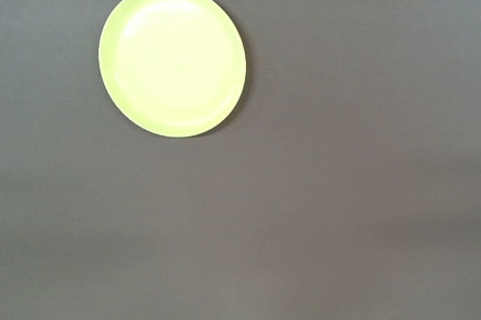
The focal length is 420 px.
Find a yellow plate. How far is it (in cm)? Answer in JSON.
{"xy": [172, 60], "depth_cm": 54.8}
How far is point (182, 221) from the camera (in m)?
0.620
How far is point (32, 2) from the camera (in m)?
0.529
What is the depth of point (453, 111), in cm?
57.4
